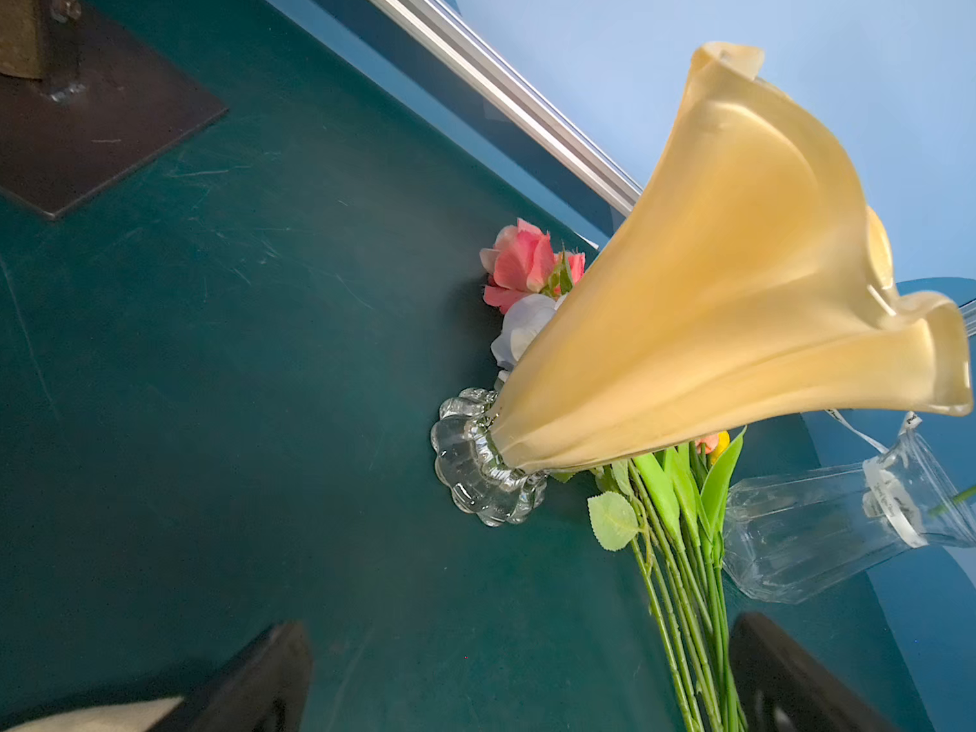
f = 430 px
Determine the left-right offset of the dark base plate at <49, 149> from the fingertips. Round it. 22 cm left
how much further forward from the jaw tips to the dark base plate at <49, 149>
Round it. About 16 cm
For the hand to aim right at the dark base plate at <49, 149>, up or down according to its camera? Up
